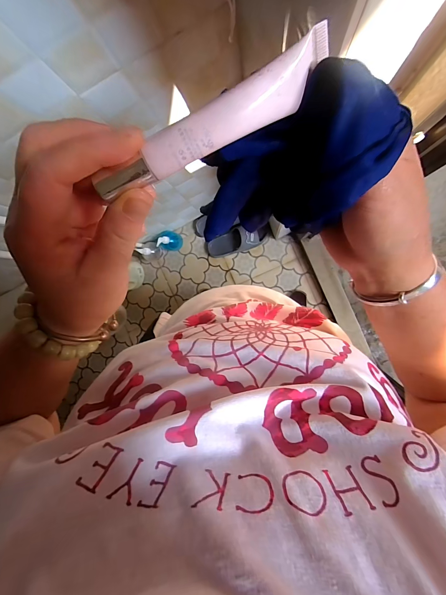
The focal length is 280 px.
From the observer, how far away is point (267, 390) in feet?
0.638

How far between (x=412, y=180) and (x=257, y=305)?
0.736 ft

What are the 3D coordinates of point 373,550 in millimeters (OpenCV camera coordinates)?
(72, 122, 133)

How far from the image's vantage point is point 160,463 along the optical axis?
0.544 feet

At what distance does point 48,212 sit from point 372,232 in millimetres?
168

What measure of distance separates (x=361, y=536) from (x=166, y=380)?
14.8 cm

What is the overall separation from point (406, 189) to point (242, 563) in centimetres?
19.8

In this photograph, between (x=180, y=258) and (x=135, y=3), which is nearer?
(x=135, y=3)

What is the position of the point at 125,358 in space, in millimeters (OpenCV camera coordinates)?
(-88, 55, 250)

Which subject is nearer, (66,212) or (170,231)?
(66,212)

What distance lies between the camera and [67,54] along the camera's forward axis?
35.1 cm

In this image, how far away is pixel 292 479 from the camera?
0.513ft

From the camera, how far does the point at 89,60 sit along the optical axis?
0.369m

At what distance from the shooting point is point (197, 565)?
0.417ft

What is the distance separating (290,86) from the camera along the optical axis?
0.123 metres

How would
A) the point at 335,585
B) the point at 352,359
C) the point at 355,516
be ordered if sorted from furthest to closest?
the point at 352,359 → the point at 355,516 → the point at 335,585

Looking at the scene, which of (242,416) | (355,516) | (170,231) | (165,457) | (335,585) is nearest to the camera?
(335,585)

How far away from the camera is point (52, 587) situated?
12.6cm

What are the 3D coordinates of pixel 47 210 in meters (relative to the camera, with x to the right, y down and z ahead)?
(-0.081, -0.040, 0.127)

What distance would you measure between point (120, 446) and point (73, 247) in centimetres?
11.8

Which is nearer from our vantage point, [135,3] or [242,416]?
[242,416]

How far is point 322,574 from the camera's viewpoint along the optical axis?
0.125 metres

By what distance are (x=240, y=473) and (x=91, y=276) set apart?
0.471 feet
